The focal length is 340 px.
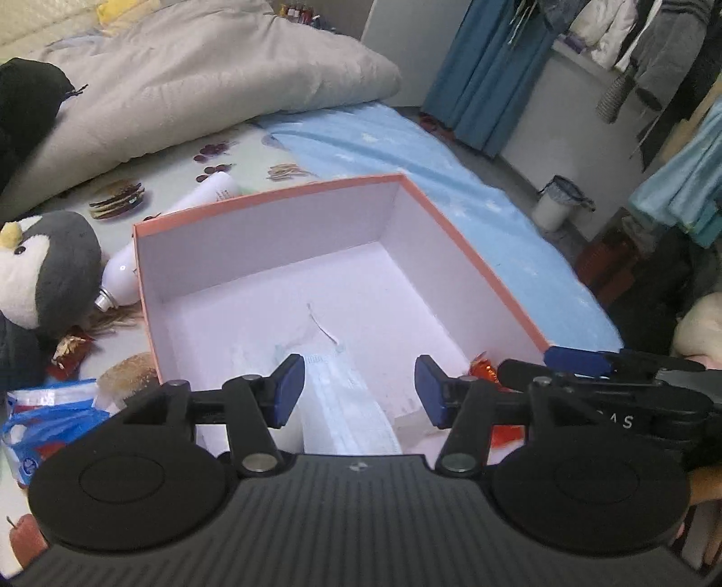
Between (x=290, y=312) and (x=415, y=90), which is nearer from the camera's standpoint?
(x=290, y=312)

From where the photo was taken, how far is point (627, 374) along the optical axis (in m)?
0.181

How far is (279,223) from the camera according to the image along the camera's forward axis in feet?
1.123

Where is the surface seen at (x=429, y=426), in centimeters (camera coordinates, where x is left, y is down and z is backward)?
(-6.9, 14.4, -31.8)

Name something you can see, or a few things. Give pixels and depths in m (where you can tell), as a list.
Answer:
- bin [557,203]: 1.652 m
- plastic bag [45,416]
- grey-and-white penguin plush [45,267]
- grey duvet [203,77]: 0.427 m
- light-blue face mask [348,407]: 0.317 m
- white bottle [127,267]: 0.290 m

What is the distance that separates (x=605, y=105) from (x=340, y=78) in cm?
115.8

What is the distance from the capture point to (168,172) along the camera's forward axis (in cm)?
45.0

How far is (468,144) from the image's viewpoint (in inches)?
79.91

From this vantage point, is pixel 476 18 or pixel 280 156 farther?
pixel 476 18

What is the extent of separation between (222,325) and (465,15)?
227.6 centimetres

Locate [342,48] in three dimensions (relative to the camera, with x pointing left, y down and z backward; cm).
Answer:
(4.7, -61.0, -71.9)

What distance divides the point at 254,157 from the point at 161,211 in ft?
0.616

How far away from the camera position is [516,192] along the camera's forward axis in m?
1.935

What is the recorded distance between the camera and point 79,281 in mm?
248

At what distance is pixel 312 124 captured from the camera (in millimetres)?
628

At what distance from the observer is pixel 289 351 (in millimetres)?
342

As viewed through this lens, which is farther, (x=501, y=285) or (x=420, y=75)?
(x=420, y=75)

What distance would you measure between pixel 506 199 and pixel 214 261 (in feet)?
1.973
